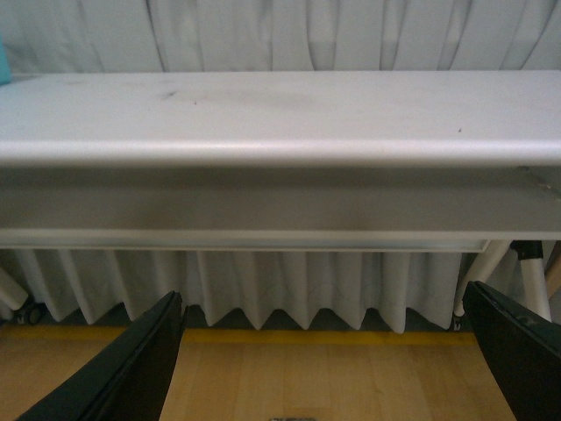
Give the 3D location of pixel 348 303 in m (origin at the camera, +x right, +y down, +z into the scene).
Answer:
(0.175, 0.231, 0.903)

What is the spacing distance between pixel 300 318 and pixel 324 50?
631 mm

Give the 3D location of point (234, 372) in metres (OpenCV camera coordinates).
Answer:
(-0.114, 0.387, 0.853)

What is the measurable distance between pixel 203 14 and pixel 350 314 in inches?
29.32

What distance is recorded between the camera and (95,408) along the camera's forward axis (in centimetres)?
6.4

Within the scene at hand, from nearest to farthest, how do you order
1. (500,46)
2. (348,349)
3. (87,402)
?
(87,402), (500,46), (348,349)

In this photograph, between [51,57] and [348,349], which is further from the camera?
[348,349]

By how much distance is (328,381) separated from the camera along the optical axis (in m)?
0.845

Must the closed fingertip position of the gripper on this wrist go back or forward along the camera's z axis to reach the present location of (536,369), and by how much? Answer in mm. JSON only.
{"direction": "back", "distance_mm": 28}

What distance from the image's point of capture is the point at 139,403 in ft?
0.255

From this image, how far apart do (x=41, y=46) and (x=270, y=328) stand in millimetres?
777

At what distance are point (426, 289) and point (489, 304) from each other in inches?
34.86

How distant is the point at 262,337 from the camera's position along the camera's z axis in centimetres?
89.0

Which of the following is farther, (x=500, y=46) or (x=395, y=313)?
(x=395, y=313)

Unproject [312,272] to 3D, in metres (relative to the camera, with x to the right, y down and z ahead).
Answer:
(0.081, 0.148, 0.900)

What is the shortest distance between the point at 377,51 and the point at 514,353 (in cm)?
67.5

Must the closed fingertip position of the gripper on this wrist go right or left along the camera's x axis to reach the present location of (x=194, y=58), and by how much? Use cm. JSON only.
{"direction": "left", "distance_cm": 16.6}

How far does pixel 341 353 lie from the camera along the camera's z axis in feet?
2.870

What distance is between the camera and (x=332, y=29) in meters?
0.628

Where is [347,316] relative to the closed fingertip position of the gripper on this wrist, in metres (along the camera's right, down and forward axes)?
(0.165, 0.241, 0.806)

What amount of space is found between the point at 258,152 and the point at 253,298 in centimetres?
63.1

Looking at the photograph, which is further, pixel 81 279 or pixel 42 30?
pixel 81 279

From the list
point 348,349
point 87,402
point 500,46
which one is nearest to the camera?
point 87,402

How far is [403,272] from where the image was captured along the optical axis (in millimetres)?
864

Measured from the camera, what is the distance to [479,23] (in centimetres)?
61.4

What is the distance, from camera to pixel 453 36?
0.627 meters

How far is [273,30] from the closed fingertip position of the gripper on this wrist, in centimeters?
63.1
